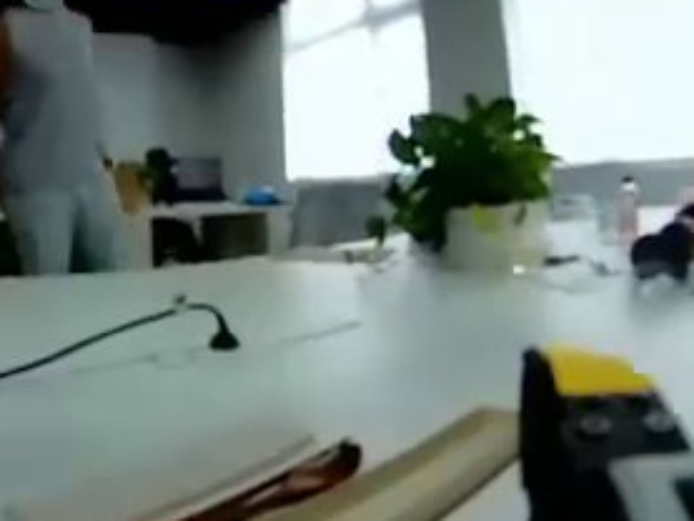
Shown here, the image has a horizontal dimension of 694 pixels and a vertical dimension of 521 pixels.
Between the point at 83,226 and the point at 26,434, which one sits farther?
the point at 83,226

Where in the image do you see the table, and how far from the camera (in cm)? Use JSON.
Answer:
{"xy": [437, 359], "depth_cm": 59.9}

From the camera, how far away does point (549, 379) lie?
100mm

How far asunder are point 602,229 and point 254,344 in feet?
3.775

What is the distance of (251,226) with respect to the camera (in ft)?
11.780

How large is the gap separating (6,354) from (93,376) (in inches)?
5.33

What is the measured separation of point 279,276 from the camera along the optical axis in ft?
3.615

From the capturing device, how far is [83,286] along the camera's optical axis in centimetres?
95.2

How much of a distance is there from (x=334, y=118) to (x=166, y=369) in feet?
11.970

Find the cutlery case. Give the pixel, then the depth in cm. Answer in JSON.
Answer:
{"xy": [364, 497], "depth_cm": 32.8}

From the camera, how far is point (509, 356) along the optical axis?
0.582 metres

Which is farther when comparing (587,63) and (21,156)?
(587,63)

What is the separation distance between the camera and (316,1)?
3992 mm

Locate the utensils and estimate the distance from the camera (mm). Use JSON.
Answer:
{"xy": [221, 507], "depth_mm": 312}

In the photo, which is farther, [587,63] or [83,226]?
[587,63]

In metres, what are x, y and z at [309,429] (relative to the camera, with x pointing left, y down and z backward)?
(0.027, 0.147, -0.437)

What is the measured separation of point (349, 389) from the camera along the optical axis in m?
0.521

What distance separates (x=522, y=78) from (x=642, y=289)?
2.278 m

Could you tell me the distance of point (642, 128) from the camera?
7.385 feet

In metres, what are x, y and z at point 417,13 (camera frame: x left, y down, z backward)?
(-0.518, -1.610, -3.217)
